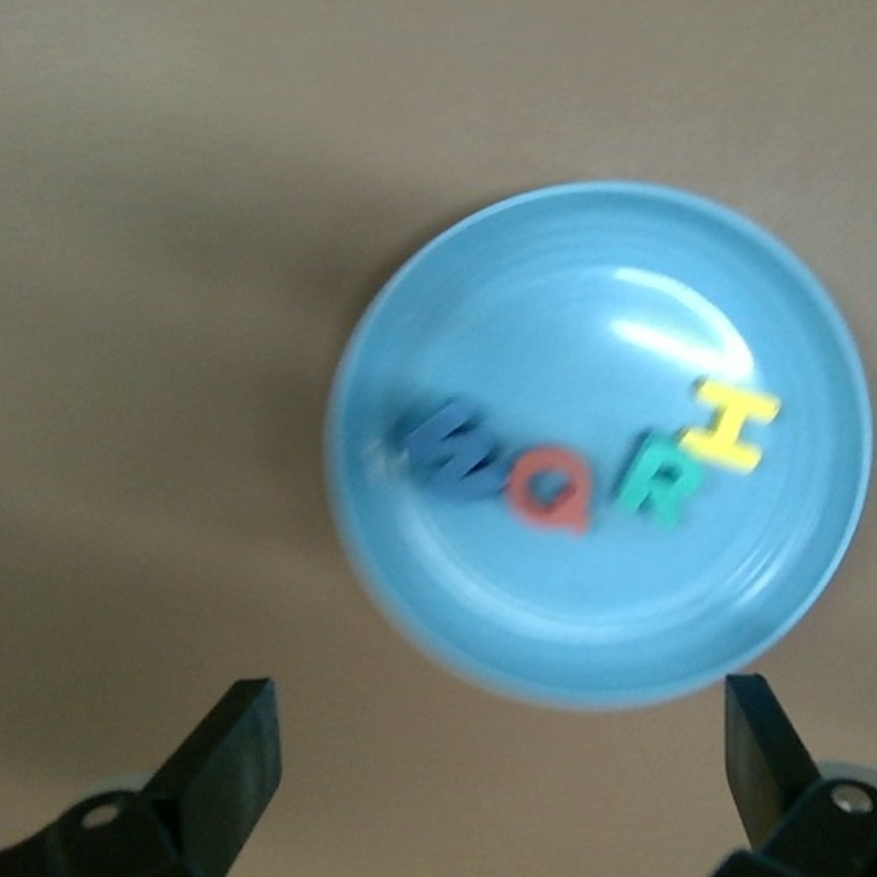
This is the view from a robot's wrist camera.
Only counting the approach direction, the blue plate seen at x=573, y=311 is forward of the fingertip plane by 0.137 m.
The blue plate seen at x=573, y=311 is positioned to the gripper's right.
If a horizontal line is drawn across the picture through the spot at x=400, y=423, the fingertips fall below it.
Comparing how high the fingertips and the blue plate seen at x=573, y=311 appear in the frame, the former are lower.
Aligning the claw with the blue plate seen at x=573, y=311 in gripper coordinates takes 0.020 m to the right and 0.081 m up.
